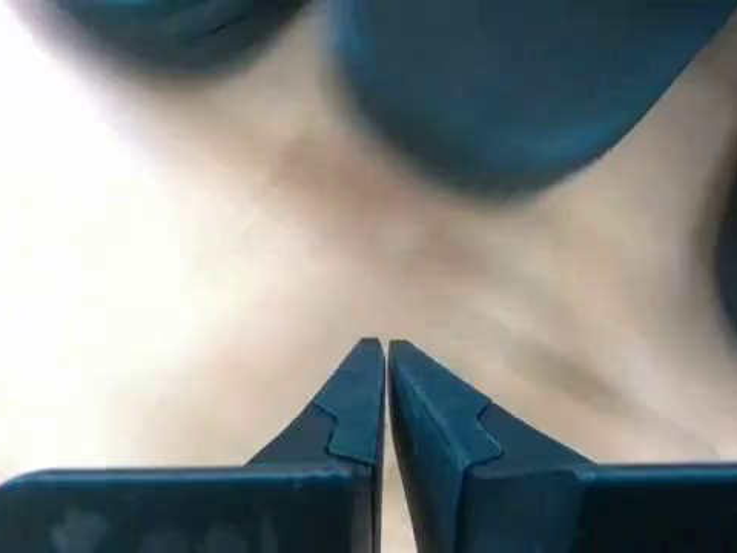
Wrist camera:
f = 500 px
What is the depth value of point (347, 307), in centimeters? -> 13.0 centimeters
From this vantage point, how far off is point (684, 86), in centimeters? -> 13.5 centimeters
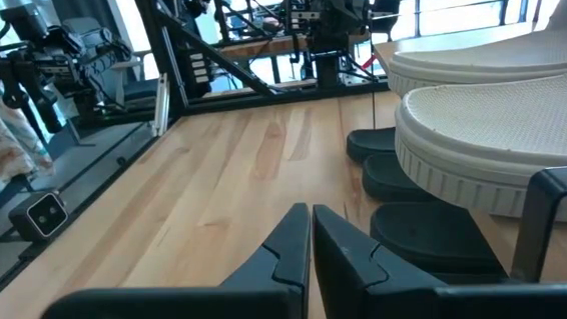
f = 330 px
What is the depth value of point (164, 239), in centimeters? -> 37.8 centimeters
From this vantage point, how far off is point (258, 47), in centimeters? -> 171.7 centimeters
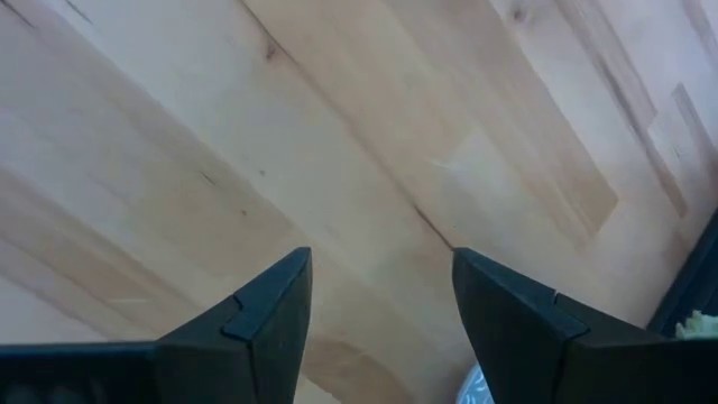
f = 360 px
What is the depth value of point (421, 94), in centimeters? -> 15.9 centimeters
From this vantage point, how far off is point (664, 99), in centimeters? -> 22.2 centimeters
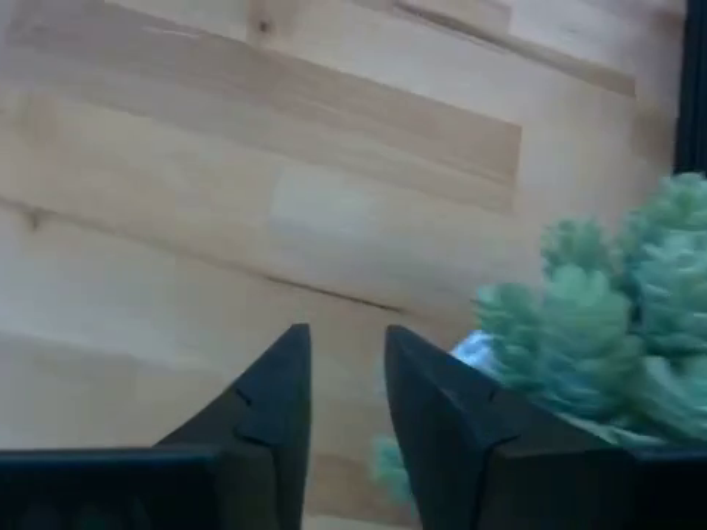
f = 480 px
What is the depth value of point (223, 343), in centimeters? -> 18.0 centimeters
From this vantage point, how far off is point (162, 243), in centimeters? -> 17.9 centimeters
